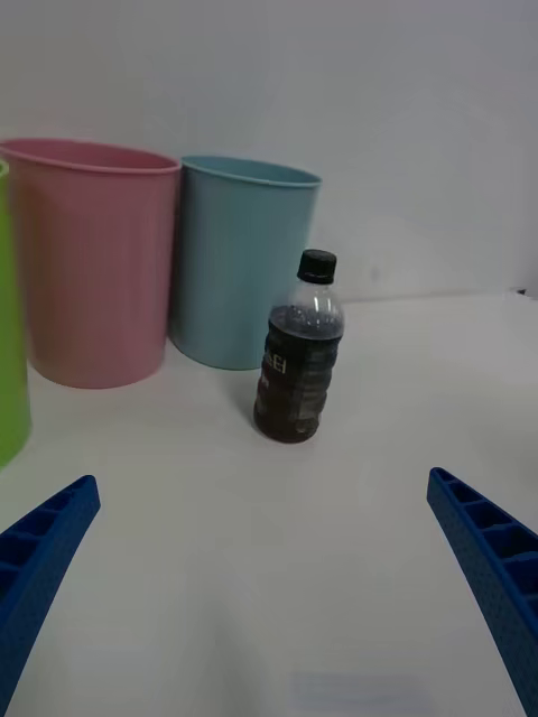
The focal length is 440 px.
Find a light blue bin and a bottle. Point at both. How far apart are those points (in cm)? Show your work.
Light blue bin: at (235, 240), depth ≈ 45.8 cm
Bottle: at (302, 344), depth ≈ 37.9 cm
Difference in the image plane ≈ 12.8 cm
Depth difference = 45.8 - 37.9 = 7.9 cm
Total distance = √(difference in the image plane² + depth difference²) = √(12.8² + 7.9²) = 15.0 cm
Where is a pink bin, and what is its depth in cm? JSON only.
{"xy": [94, 248], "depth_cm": 39.0}
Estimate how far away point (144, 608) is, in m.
0.271
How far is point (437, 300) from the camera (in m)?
0.867
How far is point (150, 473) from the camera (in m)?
0.378
